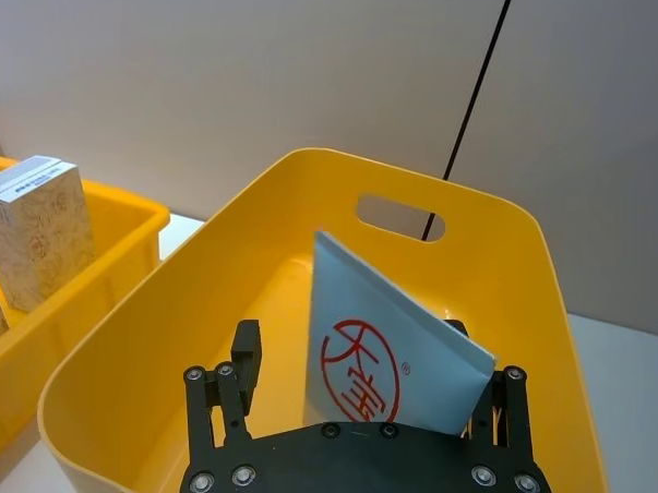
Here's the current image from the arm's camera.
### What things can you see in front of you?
Two yellow bins, a pale-blue package, a patterned box, a black gripper

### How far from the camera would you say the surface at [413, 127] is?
approximately 359mm

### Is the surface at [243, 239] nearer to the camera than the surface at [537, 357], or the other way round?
the surface at [537, 357]

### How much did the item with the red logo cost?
Can't tell from the photo

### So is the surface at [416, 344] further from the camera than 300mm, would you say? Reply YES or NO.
NO

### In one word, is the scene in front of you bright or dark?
Bright

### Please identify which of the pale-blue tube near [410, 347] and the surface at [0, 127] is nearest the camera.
the pale-blue tube near [410, 347]

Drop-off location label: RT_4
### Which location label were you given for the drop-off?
The drop-off location label is RT_4.

